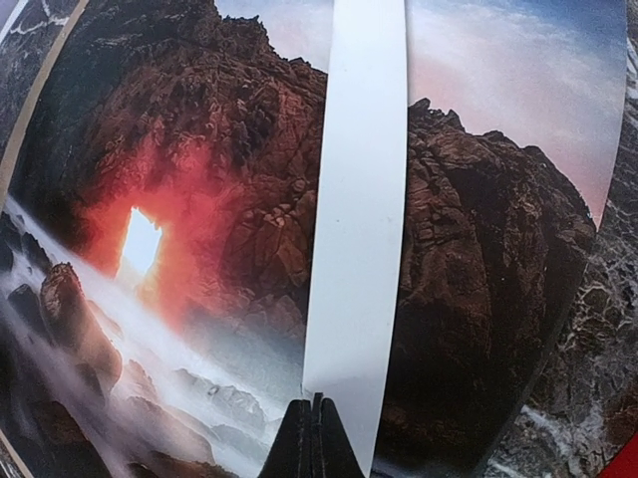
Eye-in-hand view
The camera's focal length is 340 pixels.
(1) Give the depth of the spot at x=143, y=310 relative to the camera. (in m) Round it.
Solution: 0.12 m
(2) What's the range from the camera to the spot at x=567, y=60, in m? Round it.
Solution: 0.08 m
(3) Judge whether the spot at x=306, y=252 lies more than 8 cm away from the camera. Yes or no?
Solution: yes
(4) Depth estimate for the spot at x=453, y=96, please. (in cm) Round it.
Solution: 9 cm
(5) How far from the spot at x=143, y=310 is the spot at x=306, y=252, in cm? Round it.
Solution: 7 cm
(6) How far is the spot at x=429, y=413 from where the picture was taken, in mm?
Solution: 90 mm
